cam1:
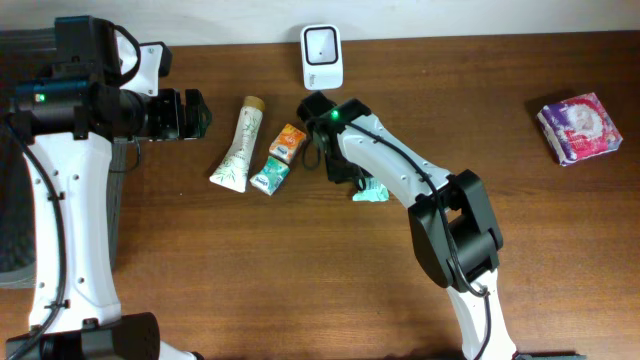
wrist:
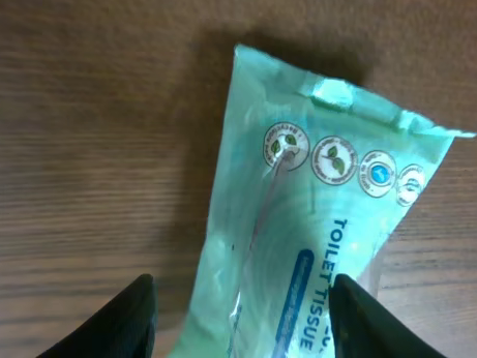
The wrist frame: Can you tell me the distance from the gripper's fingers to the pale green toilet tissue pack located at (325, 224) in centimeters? 3.2 cm
